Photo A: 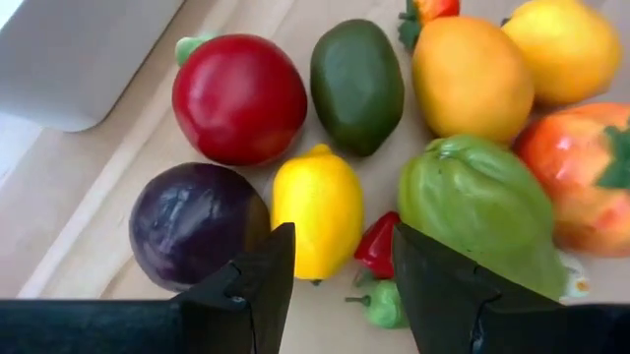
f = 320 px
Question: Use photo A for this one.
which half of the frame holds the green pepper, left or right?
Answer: right

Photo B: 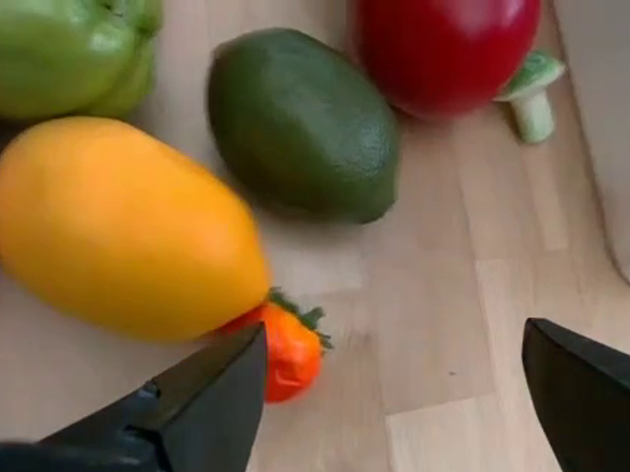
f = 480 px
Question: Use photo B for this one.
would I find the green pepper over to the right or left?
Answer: left

